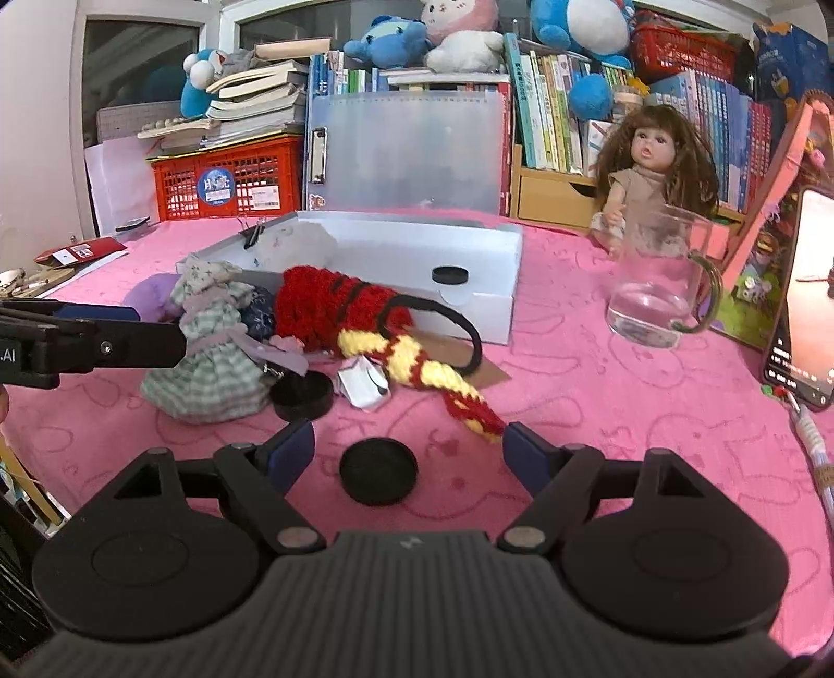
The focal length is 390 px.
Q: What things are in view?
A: There is a black gripper, a pink-covered table, black round caps, a white box, a red and yellow knitted item, a glass mug, a doll, a phone, books, plush toys and red baskets.
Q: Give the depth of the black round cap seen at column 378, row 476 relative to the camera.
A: The black round cap seen at column 378, row 476 sits about 15.6 cm away.
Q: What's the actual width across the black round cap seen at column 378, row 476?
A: I'd put it at 3.4 cm.
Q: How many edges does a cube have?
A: Twelve edges
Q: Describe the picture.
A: A black gripper reaches over a cluttered table with a pink cloth, with books and plush toys lined up at the back near a window.
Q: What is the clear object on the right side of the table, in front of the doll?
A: It is a clear mug with a handle and some liquid in it.
